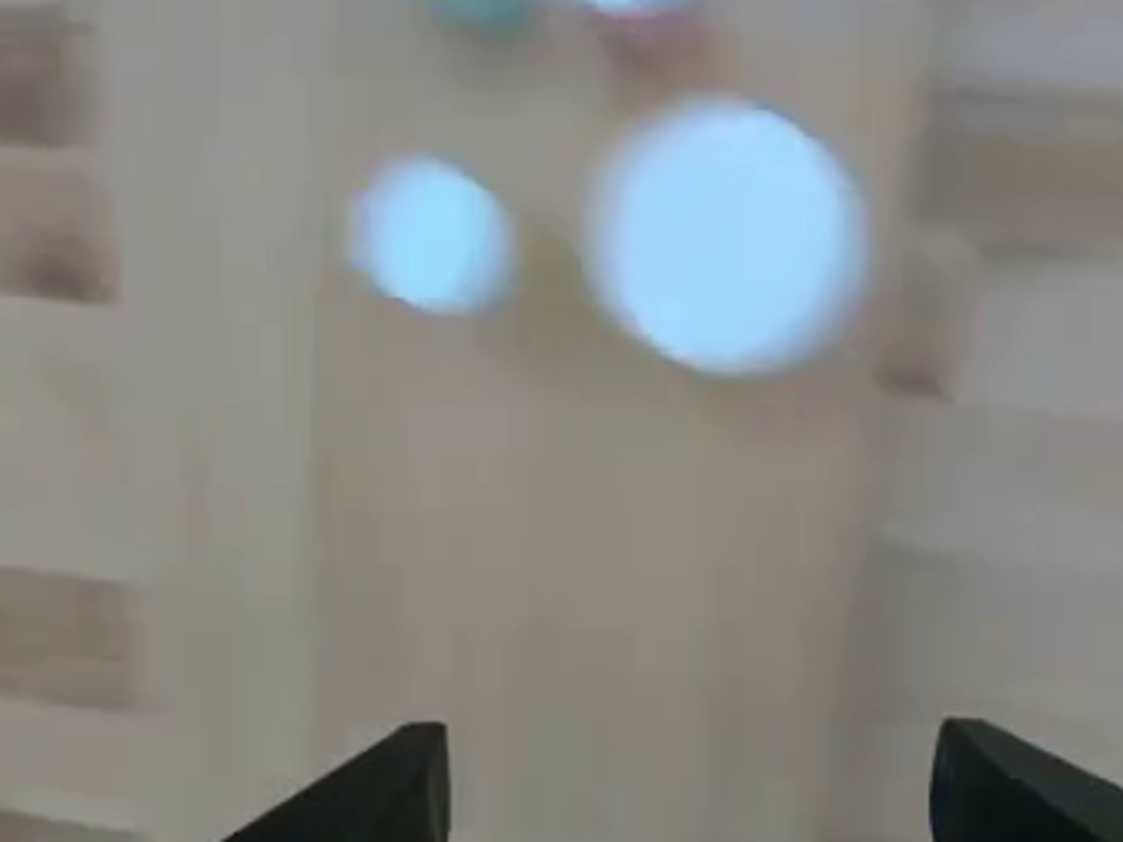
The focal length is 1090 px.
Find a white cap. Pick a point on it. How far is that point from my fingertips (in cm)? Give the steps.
Where the fingertips would meet: pixel (694, 767), depth ≈ 10.9 cm
White cap: pixel (726, 215), depth ≈ 19.6 cm
Forward = object depth - fingertip depth = 19.6 - 10.9 = 8.7 cm
Right of the fingertips ≈ 1.4 cm
Down from the fingertips ≈ -8.5 cm
Straight-line distance = √(forward² + right² + down²) = √(8.7² + 1.4² + (-8.5)²) = 12.2 cm
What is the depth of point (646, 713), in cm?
28.9
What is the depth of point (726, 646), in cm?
28.1
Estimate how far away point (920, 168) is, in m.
0.287
